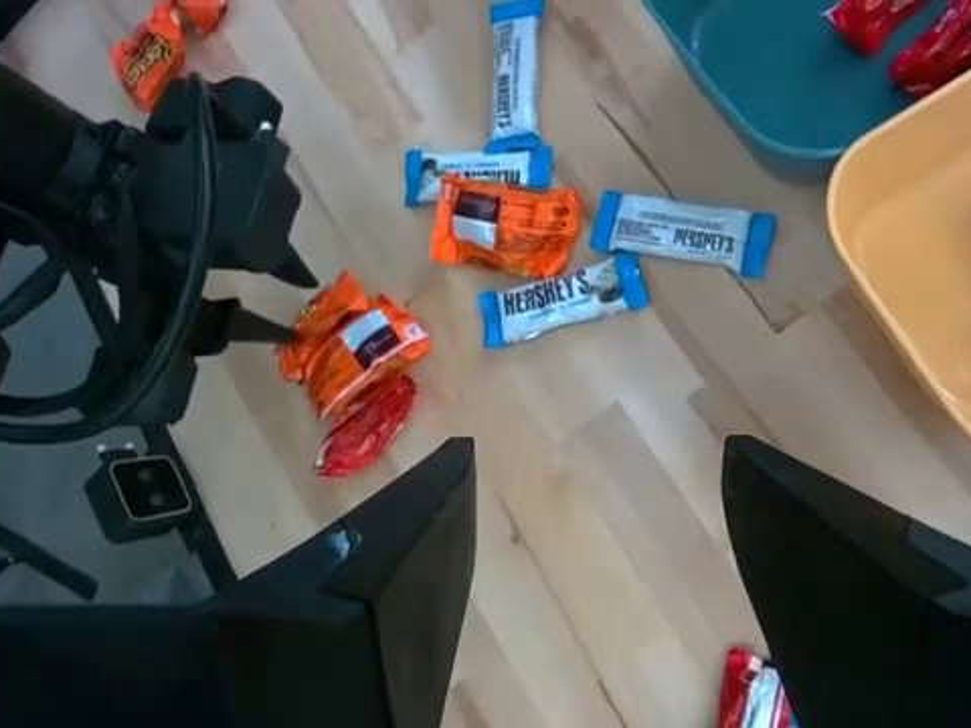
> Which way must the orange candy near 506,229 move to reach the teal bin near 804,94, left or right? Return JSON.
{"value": "right"}
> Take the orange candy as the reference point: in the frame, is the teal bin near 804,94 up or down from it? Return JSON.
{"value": "up"}
